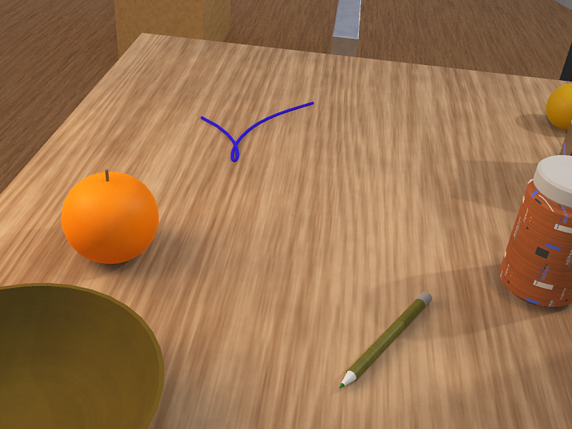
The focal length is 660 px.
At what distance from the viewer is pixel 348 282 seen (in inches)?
21.59

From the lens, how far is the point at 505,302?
54.3 cm

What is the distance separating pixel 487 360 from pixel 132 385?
0.834 feet

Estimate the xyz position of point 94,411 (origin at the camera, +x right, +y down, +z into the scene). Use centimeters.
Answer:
(-12.1, 12.4, 41.9)

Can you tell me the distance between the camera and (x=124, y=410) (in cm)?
40.6

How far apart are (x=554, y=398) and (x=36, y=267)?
0.404 meters

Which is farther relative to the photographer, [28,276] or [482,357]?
[28,276]

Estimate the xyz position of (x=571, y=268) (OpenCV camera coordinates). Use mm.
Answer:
(220, 42, 511)

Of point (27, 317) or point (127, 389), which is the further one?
point (27, 317)

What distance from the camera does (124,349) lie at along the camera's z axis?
43.2 cm

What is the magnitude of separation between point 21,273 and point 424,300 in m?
0.320

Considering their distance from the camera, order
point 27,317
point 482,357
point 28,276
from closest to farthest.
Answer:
1. point 27,317
2. point 482,357
3. point 28,276

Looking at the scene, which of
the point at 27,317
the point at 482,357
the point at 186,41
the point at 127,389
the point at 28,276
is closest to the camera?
the point at 127,389

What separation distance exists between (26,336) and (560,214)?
38.7 cm

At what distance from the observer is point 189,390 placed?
44.4 centimetres

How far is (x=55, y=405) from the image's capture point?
1.382 ft

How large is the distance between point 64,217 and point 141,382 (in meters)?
0.167

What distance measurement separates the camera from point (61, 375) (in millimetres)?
440

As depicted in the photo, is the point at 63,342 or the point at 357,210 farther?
the point at 357,210

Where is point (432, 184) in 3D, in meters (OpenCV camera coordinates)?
(0.153, -0.032, 0.689)

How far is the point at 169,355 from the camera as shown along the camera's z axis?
0.468 metres

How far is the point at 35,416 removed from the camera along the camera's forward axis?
41.3 cm

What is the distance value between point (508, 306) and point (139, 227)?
302 mm
